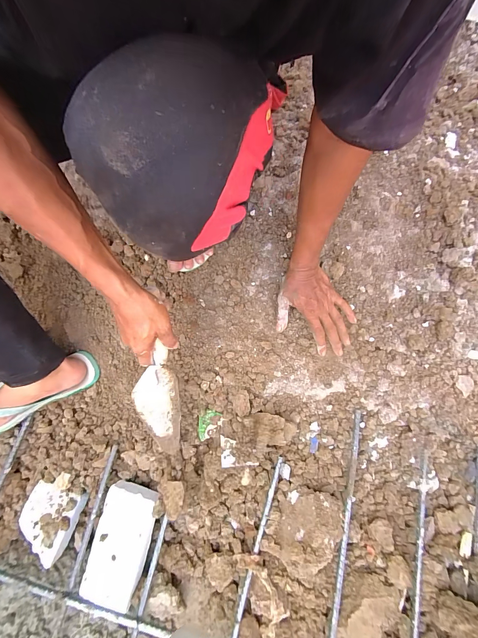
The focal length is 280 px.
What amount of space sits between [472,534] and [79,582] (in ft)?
2.45

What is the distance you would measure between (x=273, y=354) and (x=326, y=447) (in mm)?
216

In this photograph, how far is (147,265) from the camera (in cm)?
56.7

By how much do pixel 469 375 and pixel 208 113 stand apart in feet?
1.94

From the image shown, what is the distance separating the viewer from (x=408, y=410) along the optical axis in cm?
55.5

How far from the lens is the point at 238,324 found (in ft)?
1.84

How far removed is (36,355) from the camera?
49.0 centimetres

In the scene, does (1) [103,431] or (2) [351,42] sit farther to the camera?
(1) [103,431]

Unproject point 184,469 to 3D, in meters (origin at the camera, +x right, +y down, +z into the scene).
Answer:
(-0.107, 0.294, 0.555)

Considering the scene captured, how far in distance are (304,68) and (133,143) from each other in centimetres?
69.3

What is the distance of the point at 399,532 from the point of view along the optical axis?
1.758 ft

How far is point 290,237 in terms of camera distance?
571mm

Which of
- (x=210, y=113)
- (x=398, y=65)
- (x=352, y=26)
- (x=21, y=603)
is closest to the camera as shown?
(x=210, y=113)

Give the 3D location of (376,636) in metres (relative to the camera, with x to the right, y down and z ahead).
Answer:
(0.224, 0.519, 0.464)

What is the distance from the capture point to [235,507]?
551 mm

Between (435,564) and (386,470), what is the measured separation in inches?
6.20

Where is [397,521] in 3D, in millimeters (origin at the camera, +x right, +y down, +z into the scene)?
(304, 388, 544)

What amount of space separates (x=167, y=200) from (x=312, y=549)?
56.5 centimetres

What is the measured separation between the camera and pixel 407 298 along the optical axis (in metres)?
0.55

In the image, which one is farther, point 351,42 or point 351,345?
point 351,345

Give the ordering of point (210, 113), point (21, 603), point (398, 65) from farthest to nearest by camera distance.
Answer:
point (21, 603) > point (398, 65) > point (210, 113)

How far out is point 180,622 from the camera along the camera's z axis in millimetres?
494

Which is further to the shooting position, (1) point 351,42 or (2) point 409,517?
(2) point 409,517
